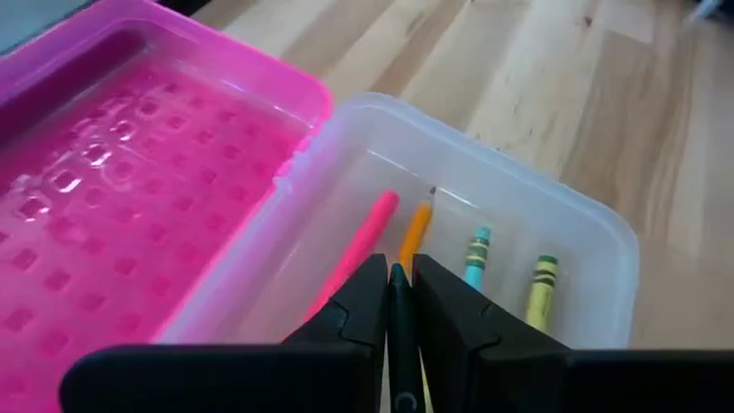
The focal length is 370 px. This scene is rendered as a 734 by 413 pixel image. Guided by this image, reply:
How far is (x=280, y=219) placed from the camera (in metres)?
0.144

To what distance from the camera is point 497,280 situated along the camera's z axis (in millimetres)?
166

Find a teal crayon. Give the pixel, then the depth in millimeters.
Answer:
(476, 255), 163 millimeters

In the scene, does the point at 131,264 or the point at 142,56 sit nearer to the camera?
the point at 131,264

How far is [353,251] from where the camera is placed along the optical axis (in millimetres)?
153

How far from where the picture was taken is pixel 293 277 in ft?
0.510

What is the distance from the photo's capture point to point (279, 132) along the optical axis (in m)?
0.188

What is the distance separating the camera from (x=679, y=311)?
170 millimetres

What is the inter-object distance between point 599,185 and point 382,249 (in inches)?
5.08

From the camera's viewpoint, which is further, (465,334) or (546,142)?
(546,142)

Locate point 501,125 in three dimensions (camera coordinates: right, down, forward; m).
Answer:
(0.077, -0.049, 0.215)

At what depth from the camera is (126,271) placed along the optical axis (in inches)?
5.75

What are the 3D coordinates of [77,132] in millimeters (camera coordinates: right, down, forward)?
(-137, -36, 173)

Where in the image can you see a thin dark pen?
(399, 333)

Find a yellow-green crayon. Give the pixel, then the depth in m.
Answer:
(541, 286), 0.163 m

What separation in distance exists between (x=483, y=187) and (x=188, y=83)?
162 millimetres

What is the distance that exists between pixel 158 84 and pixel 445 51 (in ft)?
0.562

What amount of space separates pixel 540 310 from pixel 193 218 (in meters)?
0.154

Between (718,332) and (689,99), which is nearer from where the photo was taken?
(718,332)

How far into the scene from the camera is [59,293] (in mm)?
139

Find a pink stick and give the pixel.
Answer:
(361, 248)

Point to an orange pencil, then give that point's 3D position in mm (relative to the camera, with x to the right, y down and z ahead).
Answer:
(415, 227), at (21, 8, 167)
